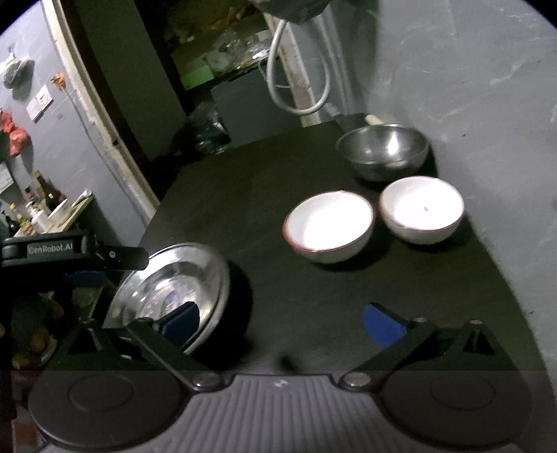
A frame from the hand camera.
In this image, the depth of the steel bowl at pixel (383, 151) is roughly 0.328 m.
In camera coordinates, the spot at pixel (252, 202) has a depth of 0.385 m.
Taking depth into account, the steel bowl at pixel (383, 151) and the spot at pixel (199, 218) are 0.298 m apart.
As far as I can tell, the spot at pixel (315, 361) is 0.187 m from the camera.
Along the camera's viewing axis, the spot at pixel (199, 218) is 0.401 m out.
The distance from the camera to the spot at pixel (454, 181) exceeds that to the spot at pixel (326, 378) by 0.192 m.
In camera coordinates, the spot at pixel (212, 266) has a depth of 0.259 m.
The 3D distance between the spot at pixel (252, 202) and the spot at pixel (326, 378) comes to 0.347 m.
